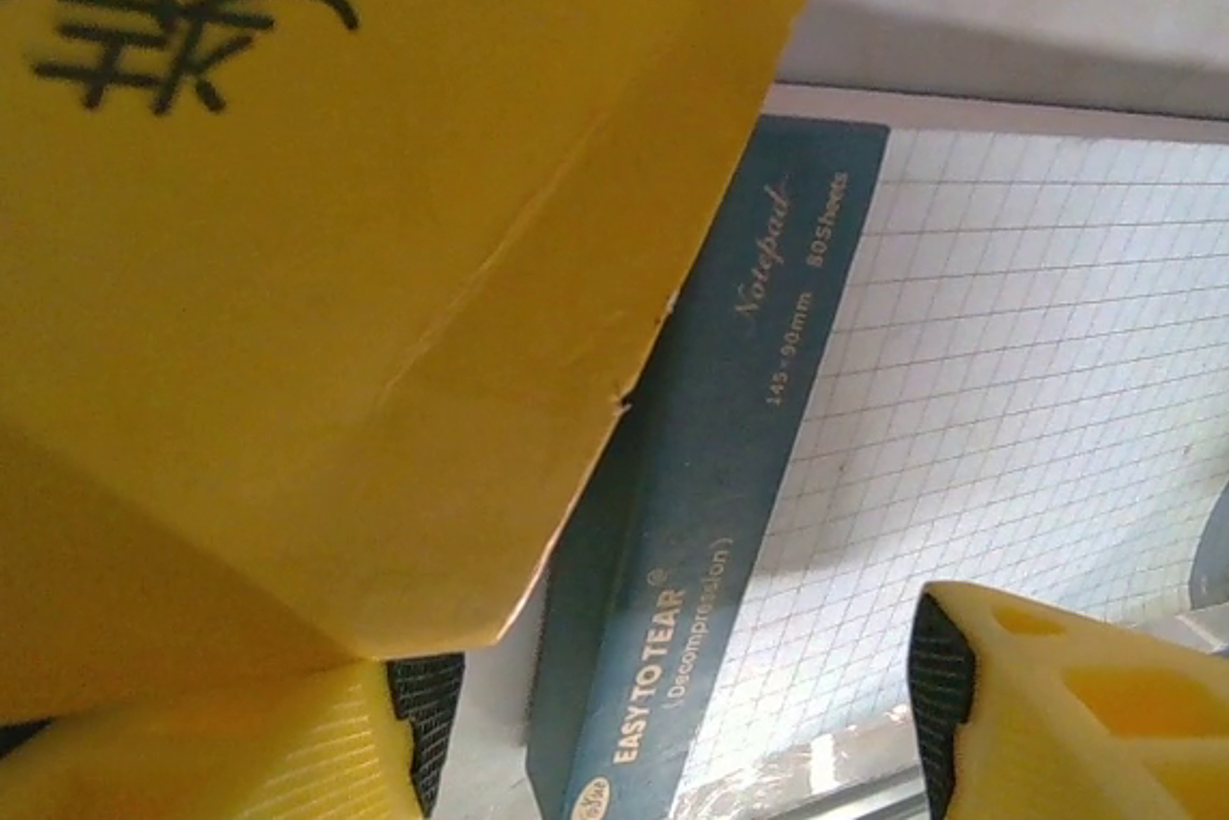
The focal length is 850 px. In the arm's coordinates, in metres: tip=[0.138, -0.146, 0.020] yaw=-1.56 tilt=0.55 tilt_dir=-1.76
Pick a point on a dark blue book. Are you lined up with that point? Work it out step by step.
Dark blue book: at (657, 549)
Where the gripper would land: (681, 619)
Offset right in the image ≈ -0.003 m
Offset up in the image ≈ 0.014 m
Image right, in the arm's axes = (cos(yaw), sin(yaw)) = (cos(-1.56), sin(-1.56)) = (0.011, -1.000)
Image up, in the arm's axes = (-sin(yaw), cos(yaw)) = (1.000, 0.011)
Move = offset right * image right + offset up * image up = -0.003 * (0.011, -1.000) + 0.014 * (1.000, 0.011) = (0.014, 0.003) m
Goal = tip + move = (0.138, -0.146) + (0.014, 0.003) = (0.152, -0.143) m
Length of the move = sqrt(0.014^2 + 0.003^2) = 0.014 m
Lined up (within 0.02 m)? 0.014 < 0.02, so yes
